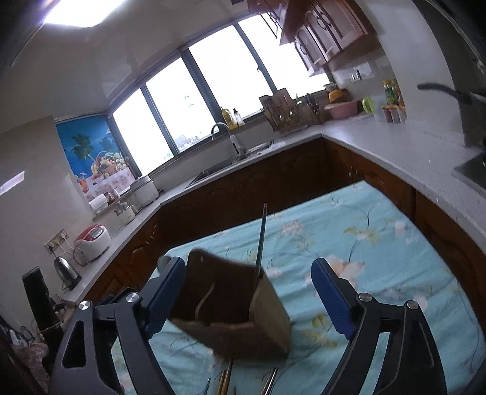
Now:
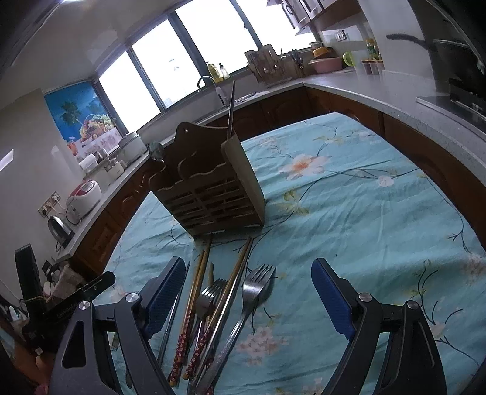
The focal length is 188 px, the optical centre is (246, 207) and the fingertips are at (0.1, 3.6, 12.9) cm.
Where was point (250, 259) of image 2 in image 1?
[273, 391]
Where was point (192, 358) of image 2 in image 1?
out of view
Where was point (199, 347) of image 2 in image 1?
out of view
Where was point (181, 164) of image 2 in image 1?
[199, 307]
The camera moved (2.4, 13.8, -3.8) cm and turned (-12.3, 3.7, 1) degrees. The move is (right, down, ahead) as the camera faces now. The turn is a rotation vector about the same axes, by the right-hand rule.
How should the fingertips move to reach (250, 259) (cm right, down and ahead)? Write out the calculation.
Match in image 1: (273, 391)
Lens distortion: too large to triangulate
Depth by eye ≈ 24.9 cm
Right of the camera ≈ 0.4 cm
Down from the camera ≈ 7.1 cm
From the fingertips = (right, down, depth) - fingertips = (0.4, 7.1, 24.9) - (0.1, 3.6, 12.9) = (0.3, 3.5, 12.0) cm
Between the fingers? no
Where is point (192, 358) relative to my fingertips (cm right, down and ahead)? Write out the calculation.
Match in image 1: out of view, so can't triangulate
Depth by eye ≈ 15.3 cm
Right of the camera ≈ -6.1 cm
Down from the camera ≈ 16.9 cm
From the fingertips = (right, down, depth) - fingertips = (-6.1, 16.9, 15.3) - (0.1, 3.6, 12.9) = (-6.2, 13.3, 2.4) cm
Between the fingers? no
